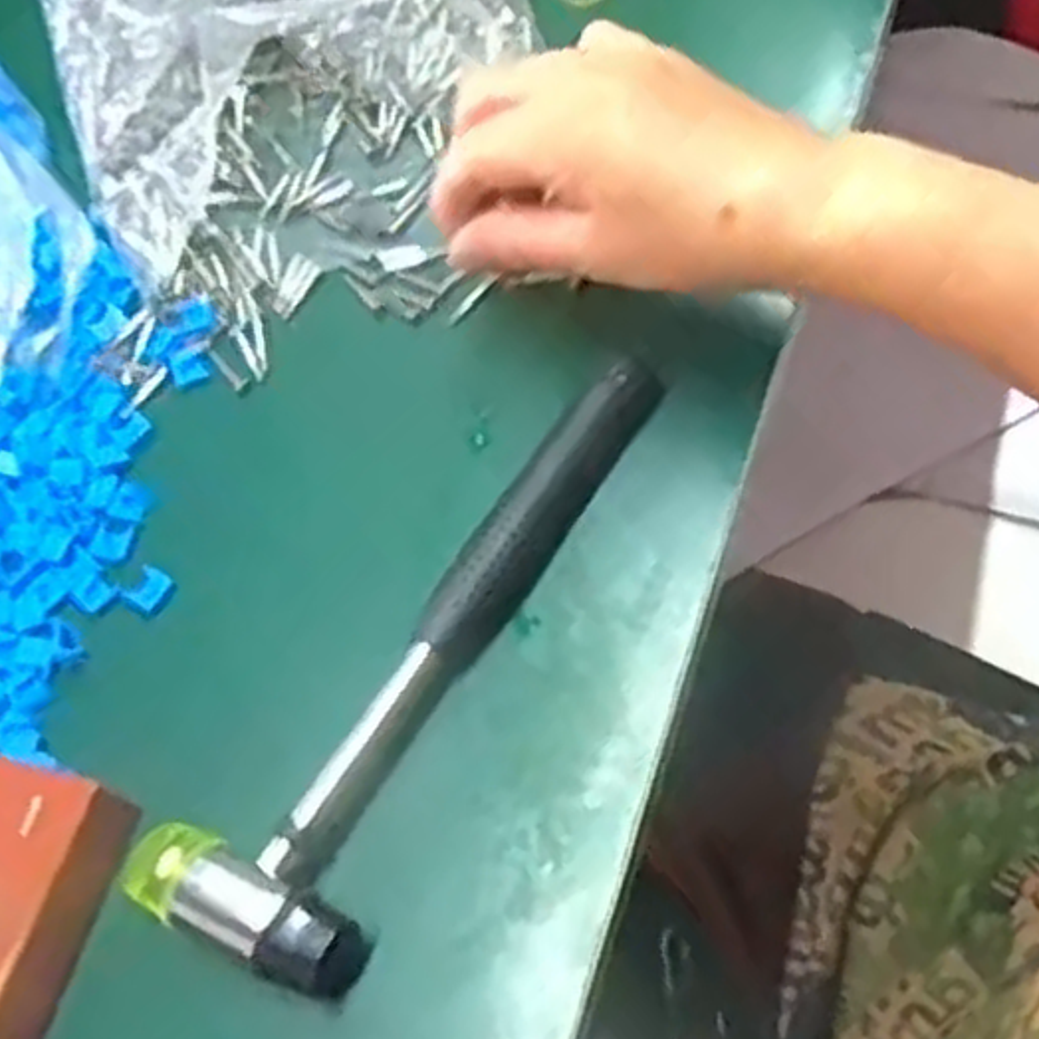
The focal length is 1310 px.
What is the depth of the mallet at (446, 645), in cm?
44.7
